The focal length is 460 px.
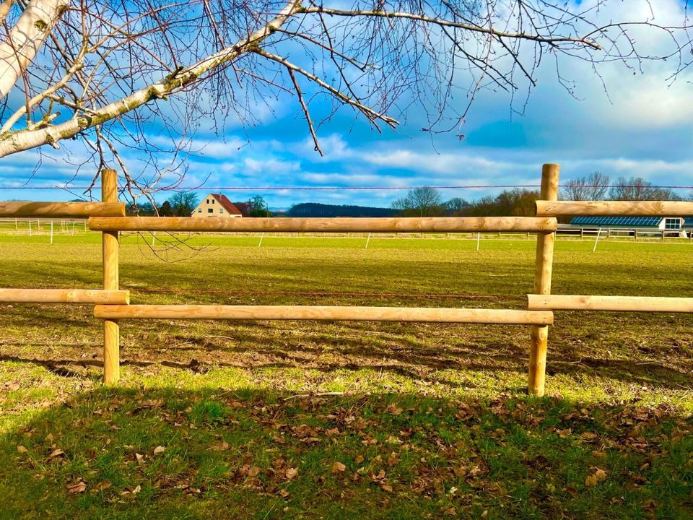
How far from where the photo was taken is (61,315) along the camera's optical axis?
7266mm

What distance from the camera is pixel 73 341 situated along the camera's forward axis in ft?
18.2

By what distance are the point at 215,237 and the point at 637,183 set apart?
2837cm

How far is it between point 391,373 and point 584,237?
135 ft

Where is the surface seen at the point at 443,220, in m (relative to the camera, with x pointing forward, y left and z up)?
(3.77, -0.80, 0.32)

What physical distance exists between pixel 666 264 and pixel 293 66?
17321 millimetres

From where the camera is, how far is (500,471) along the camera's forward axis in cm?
271

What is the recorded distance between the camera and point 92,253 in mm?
20406

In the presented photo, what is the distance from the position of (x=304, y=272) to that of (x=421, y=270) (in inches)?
142

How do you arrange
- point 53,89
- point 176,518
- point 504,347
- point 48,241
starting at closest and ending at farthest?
point 176,518
point 53,89
point 504,347
point 48,241

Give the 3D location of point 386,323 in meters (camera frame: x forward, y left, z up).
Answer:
(6.77, -0.59, -0.95)

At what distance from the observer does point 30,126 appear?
2842 millimetres

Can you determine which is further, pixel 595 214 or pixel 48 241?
pixel 48 241

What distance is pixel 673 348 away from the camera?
534cm

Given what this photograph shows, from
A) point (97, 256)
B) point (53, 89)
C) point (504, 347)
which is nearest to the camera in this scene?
point (53, 89)

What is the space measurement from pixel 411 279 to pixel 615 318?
16.7 feet

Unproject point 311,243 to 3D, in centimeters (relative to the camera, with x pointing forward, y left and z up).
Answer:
(3309, 254, 123)

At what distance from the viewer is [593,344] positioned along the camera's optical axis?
5.53 m

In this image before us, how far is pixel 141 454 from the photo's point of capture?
2850mm

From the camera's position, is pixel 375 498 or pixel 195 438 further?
pixel 195 438

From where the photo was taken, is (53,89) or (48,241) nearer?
(53,89)

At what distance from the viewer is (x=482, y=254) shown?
21.8m

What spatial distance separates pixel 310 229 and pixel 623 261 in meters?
17.9
